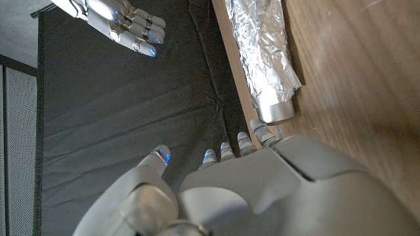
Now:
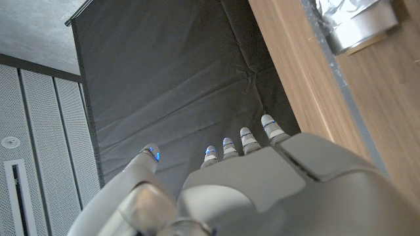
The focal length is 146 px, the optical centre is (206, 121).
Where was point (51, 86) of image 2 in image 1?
[0, 77]
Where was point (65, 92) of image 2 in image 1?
[16, 86]
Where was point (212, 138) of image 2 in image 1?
[174, 160]
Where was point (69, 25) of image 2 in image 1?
[36, 18]
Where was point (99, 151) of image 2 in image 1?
[42, 162]
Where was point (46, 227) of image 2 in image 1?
out of view
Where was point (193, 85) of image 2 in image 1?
[162, 104]
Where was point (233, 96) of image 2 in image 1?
[199, 121]
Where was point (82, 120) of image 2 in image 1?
[32, 121]
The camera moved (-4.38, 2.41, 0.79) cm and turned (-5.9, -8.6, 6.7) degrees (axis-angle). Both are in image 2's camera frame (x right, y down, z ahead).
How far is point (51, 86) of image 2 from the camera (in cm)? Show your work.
In image 1: (0, 77)
Lens distortion: small
Corrected for the turn = (0, 77) rotated by (5.9, 8.6, -6.7) degrees = (47, 89)
Disparity in x = 47 - 51 = -4 px, too small to triangulate
Depth by eye ≈ 116.4 cm
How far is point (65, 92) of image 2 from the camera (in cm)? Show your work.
In image 1: (16, 86)
Lens distortion: small
Corrected for the turn = (16, 86) rotated by (5.9, 8.6, -6.7) degrees = (60, 95)
Disparity in x = 60 - 65 = -5 px, too small to triangulate
Depth by eye ≈ 124.3 cm
